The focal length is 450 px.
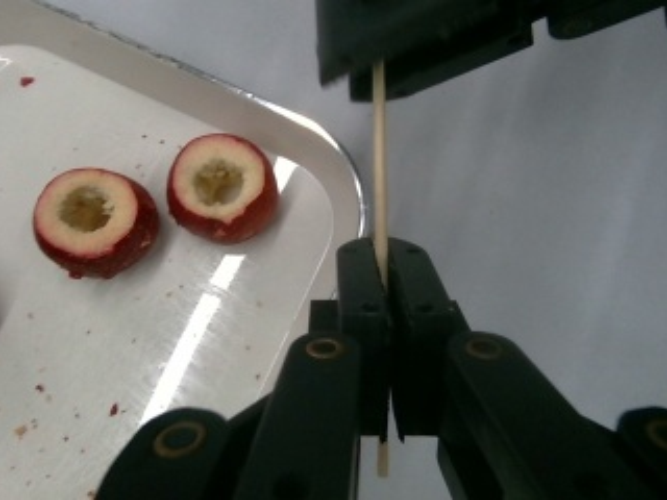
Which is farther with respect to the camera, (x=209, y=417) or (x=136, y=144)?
(x=136, y=144)

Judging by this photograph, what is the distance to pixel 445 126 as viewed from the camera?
0.501 feet

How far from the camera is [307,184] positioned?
14.3cm

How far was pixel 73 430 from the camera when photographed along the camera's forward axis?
12.7 centimetres

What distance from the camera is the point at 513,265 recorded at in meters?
0.14

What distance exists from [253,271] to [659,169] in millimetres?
140

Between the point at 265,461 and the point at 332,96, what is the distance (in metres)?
0.13

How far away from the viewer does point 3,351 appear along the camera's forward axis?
13.0cm

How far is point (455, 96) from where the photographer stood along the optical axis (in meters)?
0.15

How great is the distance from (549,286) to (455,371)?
0.09 meters

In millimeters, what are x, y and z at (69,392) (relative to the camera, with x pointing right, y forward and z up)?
(-76, 129, -41)

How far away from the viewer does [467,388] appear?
0.06 meters

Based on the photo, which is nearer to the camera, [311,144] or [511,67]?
[311,144]

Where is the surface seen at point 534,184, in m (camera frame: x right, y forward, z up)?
(0.067, 0.150, 0.022)

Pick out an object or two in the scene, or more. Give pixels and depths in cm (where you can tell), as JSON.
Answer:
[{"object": "white tray", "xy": [328, 157], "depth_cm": 13.4}, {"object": "thin wooden skewer", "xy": [380, 157]}]

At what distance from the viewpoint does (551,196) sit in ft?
0.49

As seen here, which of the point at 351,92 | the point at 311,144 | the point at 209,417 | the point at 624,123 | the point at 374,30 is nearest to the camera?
the point at 209,417

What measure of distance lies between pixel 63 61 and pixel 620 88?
189 millimetres
